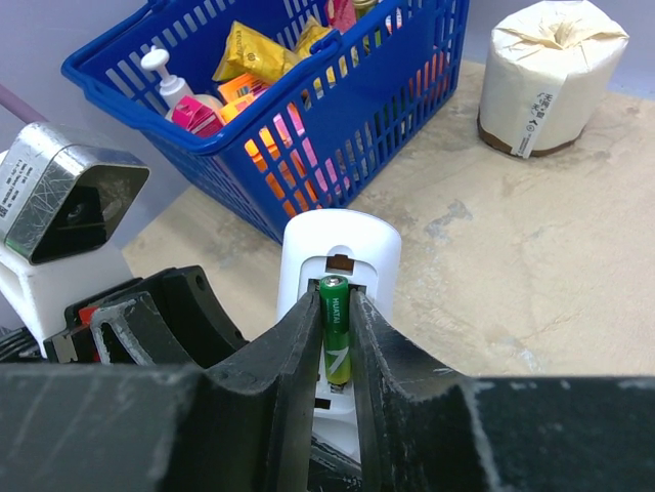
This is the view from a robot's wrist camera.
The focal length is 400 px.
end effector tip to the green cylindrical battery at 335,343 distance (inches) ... 0.6
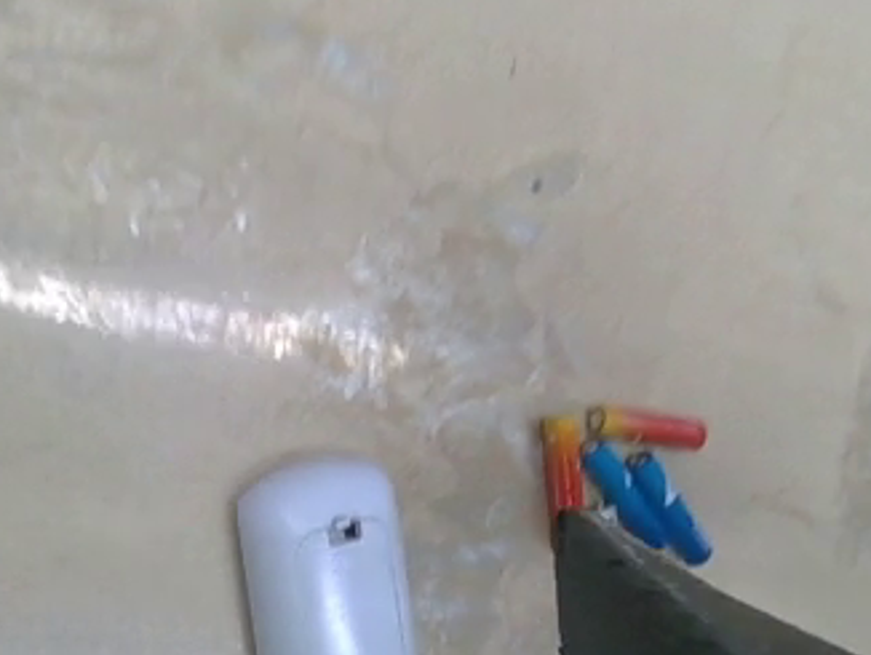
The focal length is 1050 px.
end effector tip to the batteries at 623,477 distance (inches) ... 8.3
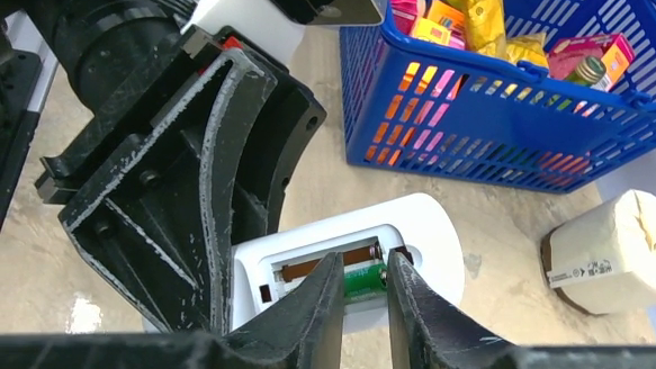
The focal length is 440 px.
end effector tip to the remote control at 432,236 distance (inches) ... 1.0
